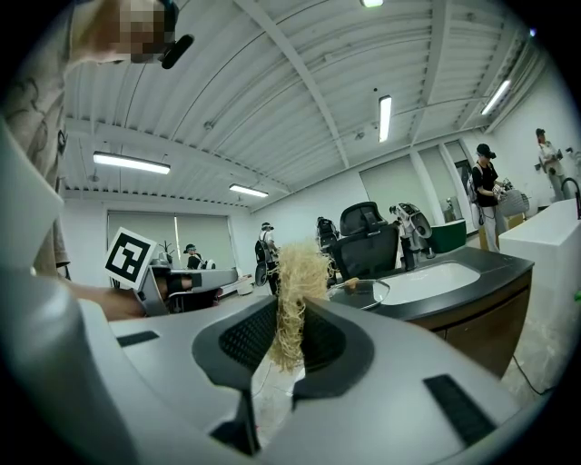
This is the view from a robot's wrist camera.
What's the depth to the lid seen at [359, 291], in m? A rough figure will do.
0.6 meters
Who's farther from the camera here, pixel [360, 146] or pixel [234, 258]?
pixel [234, 258]
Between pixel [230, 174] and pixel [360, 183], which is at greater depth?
pixel [360, 183]
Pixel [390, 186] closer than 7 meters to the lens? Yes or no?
yes
